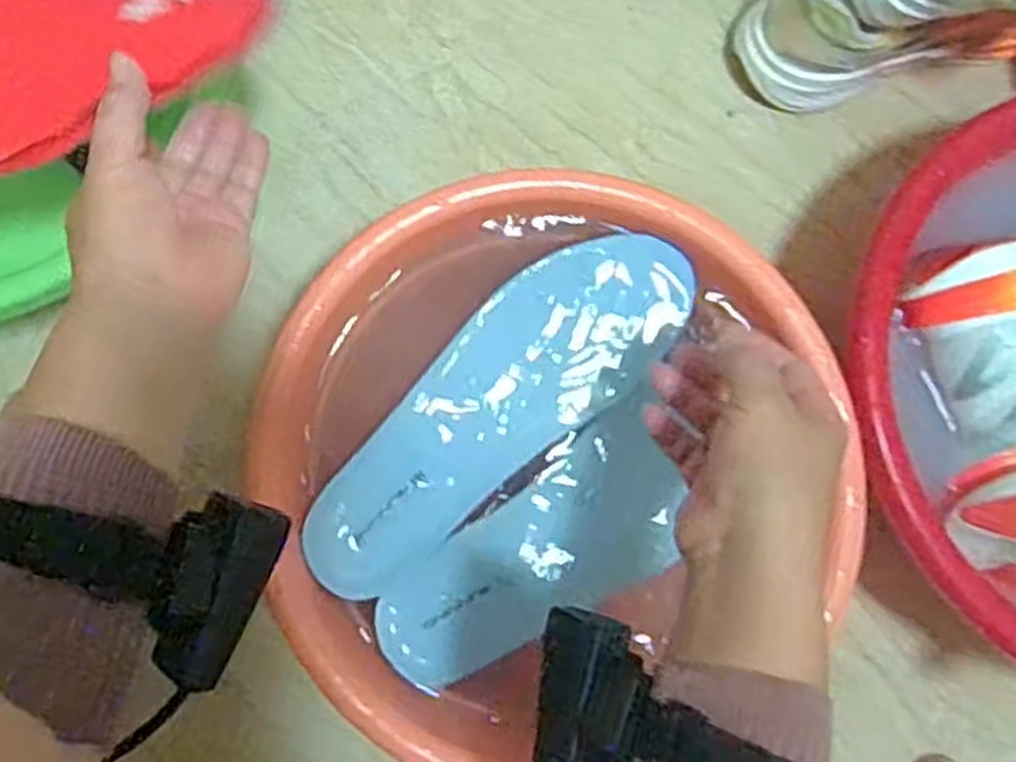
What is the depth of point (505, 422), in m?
0.536
